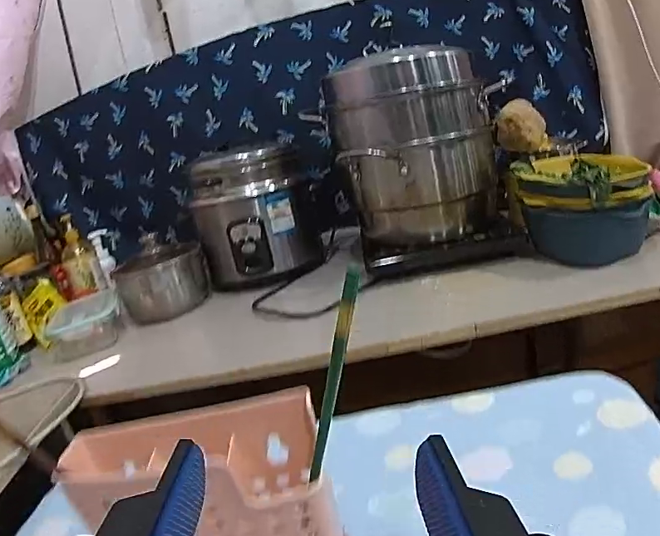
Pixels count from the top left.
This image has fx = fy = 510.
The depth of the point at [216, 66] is 1.102 meters.
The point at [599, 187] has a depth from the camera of 0.653 meters.
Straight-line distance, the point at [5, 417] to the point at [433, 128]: 0.769 meters.
